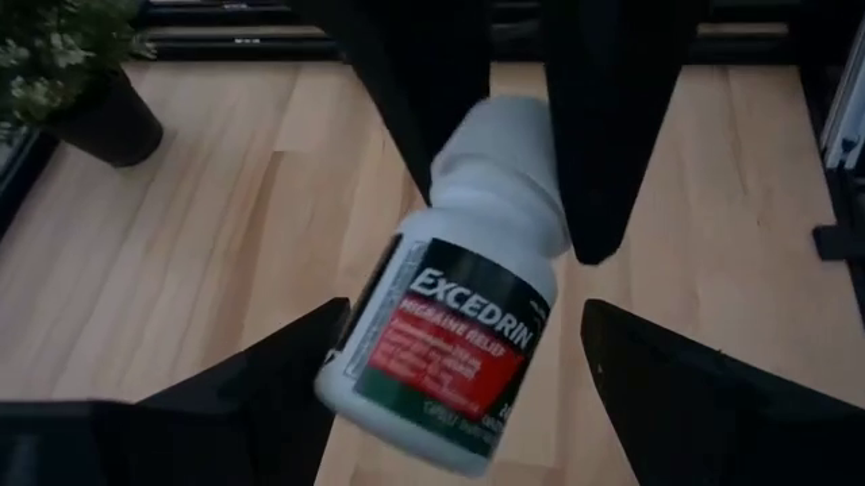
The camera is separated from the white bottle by 6.9cm.
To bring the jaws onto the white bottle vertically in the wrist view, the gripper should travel 3.2cm up.
